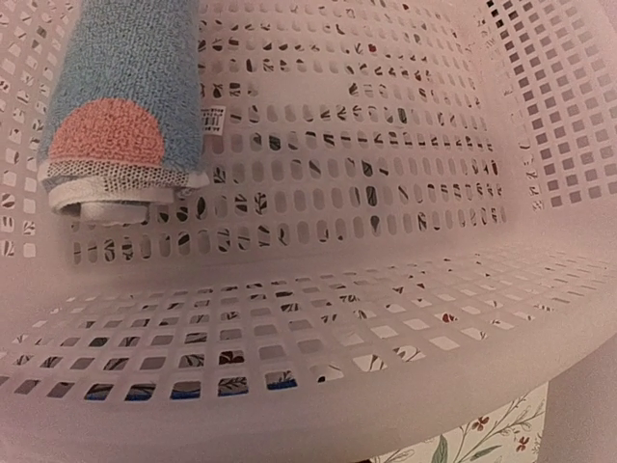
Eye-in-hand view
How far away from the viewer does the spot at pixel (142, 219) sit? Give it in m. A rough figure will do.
0.12
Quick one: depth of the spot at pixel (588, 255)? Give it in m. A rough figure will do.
0.14
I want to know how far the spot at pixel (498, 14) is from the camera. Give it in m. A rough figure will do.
0.18
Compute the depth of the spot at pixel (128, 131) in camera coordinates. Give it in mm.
92
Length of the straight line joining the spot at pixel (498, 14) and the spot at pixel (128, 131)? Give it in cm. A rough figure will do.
25
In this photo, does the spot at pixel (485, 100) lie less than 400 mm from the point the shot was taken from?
yes
